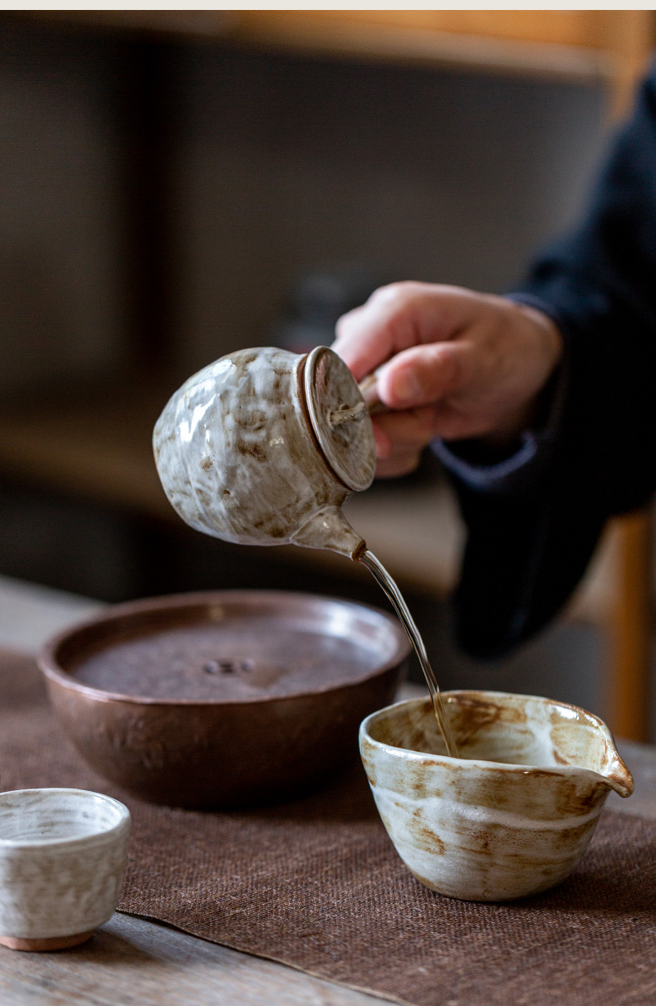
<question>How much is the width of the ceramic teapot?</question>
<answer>Around 9.1 centimeters, I'd say.</answer>
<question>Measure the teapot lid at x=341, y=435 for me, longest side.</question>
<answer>Around 6.2 centimeters long.</answer>
